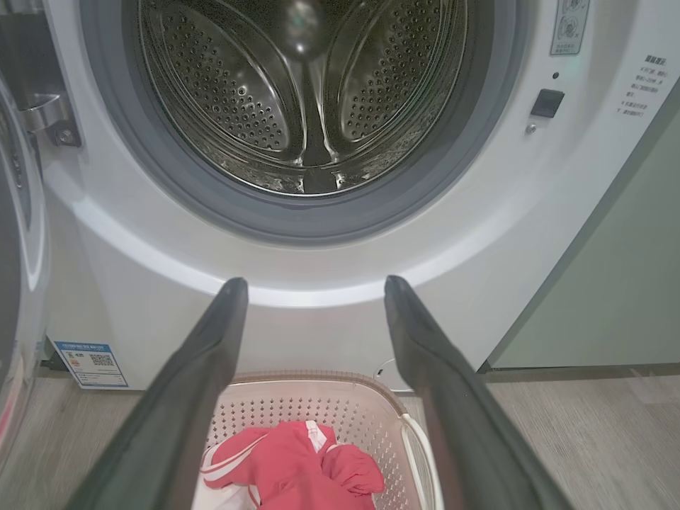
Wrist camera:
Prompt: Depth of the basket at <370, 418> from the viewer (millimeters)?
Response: 460 mm.

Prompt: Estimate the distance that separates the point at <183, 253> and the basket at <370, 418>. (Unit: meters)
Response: 0.321 m.

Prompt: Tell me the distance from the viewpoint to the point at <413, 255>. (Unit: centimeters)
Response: 40.6 cm.

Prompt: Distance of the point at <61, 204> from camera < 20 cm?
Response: No.

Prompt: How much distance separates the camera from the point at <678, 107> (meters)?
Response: 0.325 m.

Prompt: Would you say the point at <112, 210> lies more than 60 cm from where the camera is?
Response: No.

